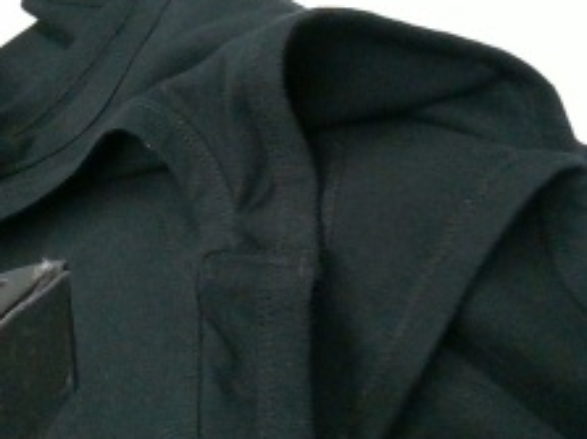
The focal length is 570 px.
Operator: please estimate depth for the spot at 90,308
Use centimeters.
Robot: Relative to the camera, the spot at 90,308 sits at a depth of 20.6cm.
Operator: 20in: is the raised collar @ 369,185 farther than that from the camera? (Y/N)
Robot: N
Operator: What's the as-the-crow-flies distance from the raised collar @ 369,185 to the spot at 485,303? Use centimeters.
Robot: The estimated distance from the spot at 485,303 to the raised collar @ 369,185 is 5.5cm.
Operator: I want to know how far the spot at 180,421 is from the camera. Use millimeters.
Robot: The camera is separated from the spot at 180,421 by 173mm.
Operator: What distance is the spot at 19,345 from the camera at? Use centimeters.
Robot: The camera sees the spot at 19,345 at a depth of 7.3cm.
